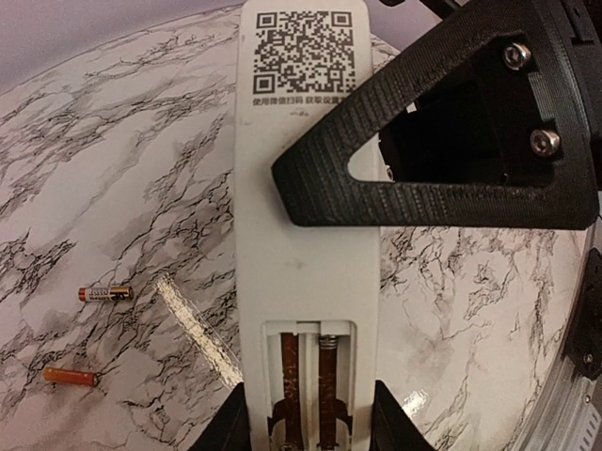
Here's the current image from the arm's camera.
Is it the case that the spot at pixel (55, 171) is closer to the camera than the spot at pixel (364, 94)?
no
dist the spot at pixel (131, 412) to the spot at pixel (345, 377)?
approx. 17.8 cm
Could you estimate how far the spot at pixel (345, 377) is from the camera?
approx. 7.7 cm
